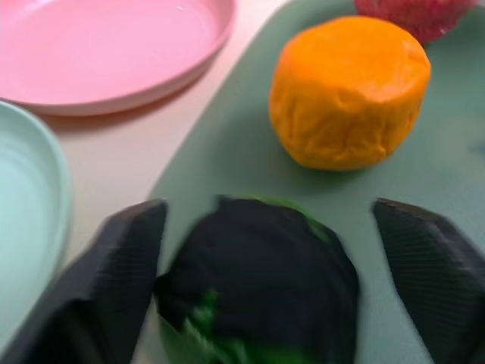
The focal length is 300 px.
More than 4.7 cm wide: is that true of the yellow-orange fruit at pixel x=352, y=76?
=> yes
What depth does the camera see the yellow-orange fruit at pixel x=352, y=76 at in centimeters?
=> Approximately 12 cm.
